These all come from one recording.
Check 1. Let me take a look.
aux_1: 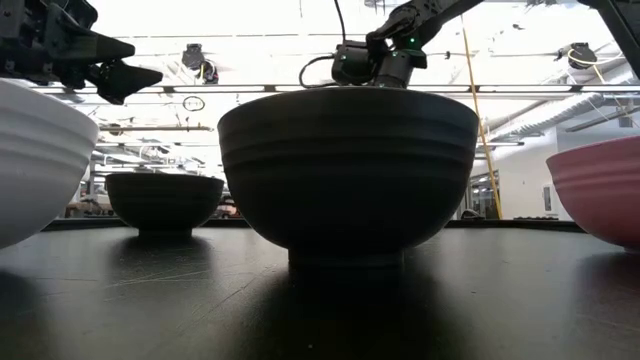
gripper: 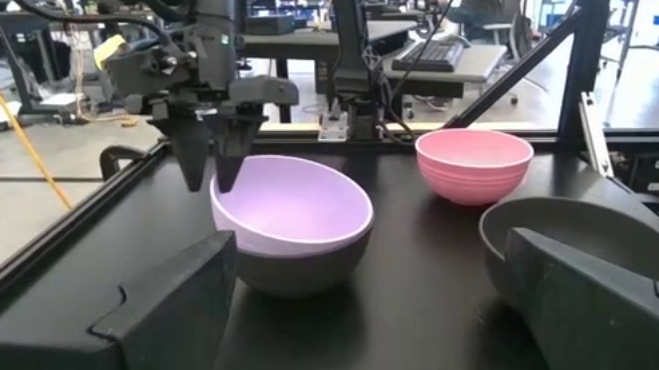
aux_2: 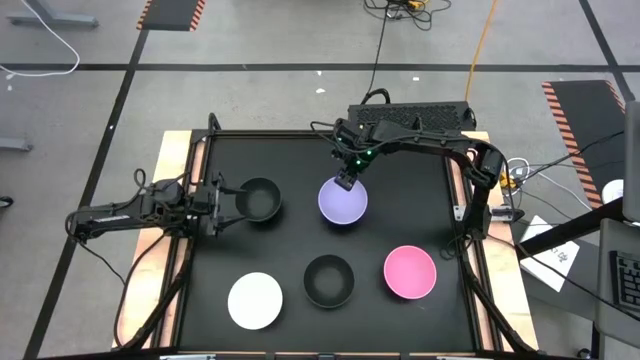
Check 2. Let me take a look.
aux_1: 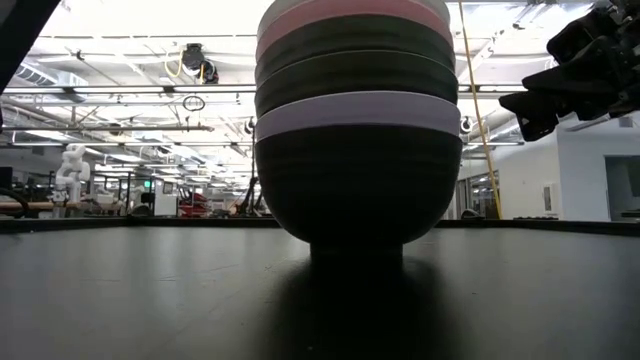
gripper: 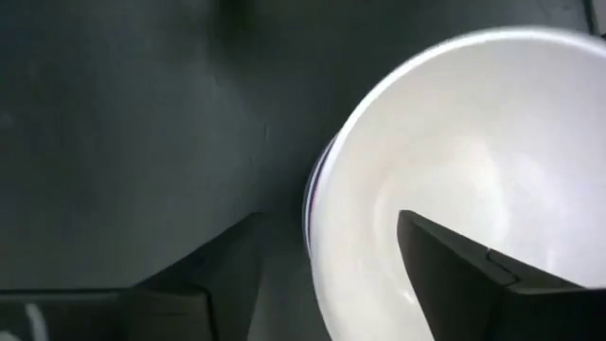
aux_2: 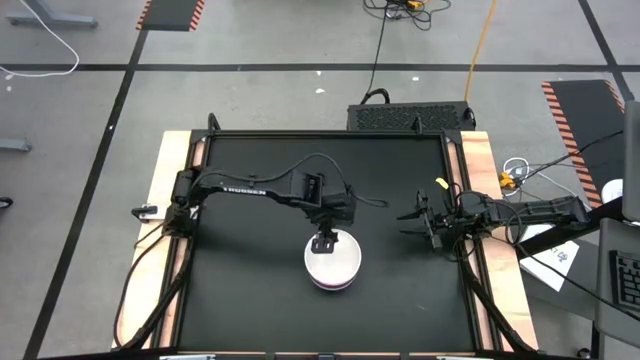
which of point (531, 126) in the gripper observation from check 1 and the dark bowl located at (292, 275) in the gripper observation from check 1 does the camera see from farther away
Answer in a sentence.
Between the dark bowl located at (292, 275) in the gripper observation from check 1 and point (531, 126) in the gripper observation from check 1, the one that lies farther from the camera is point (531, 126) in the gripper observation from check 1.
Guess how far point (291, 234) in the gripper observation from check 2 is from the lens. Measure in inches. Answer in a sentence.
Point (291, 234) in the gripper observation from check 2 is at a depth of 10.3 inches.
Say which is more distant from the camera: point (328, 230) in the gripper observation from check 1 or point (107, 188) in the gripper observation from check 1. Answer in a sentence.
Of point (328, 230) in the gripper observation from check 1 and point (107, 188) in the gripper observation from check 1, the one sitting further away is point (107, 188) in the gripper observation from check 1.
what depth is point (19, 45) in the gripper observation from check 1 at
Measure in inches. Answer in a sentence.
Measured from the camera, point (19, 45) in the gripper observation from check 1 is 147.7 inches away.
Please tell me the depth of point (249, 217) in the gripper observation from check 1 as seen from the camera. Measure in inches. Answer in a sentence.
The z-distance from the camera to point (249, 217) in the gripper observation from check 1 is 16.3 inches.
